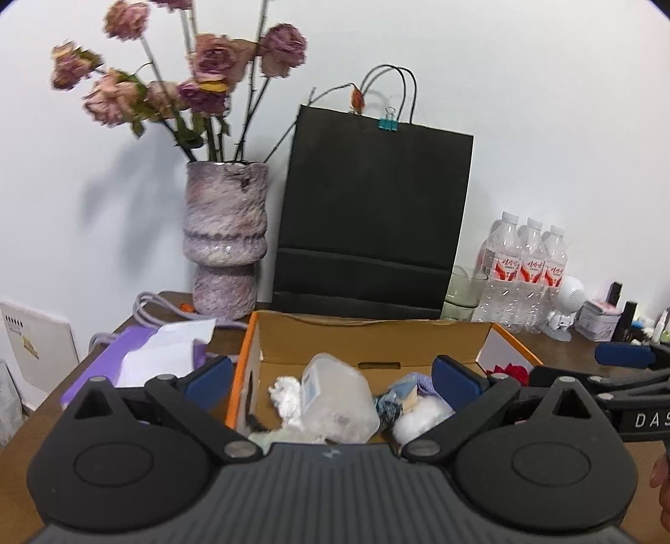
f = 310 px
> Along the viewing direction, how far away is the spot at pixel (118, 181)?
20 inches
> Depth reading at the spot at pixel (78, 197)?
20 inches
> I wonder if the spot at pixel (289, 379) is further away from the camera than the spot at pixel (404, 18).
no
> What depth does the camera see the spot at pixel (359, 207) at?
17 inches
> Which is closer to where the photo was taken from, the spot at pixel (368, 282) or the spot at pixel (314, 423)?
the spot at pixel (314, 423)
